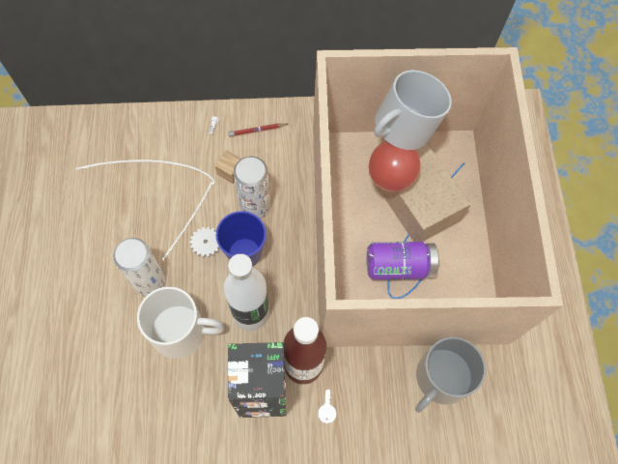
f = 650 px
Along the camera's viewing axis, the gear at pixel x=202, y=246 is 108.3 cm out.
Along the camera's viewing axis, the can at pixel x=138, y=266 is 93.9 cm out.
Along the camera's viewing axis, pixel x=258, y=196 is 103.2 cm out.
Along the camera's viewing axis, the bottle at pixel x=304, y=352 is 85.6 cm out.
Along the camera's viewing axis, pixel x=164, y=353 is 99.4 cm out.
Along the camera's viewing axis, pixel x=573, y=228 is 207.5 cm out.
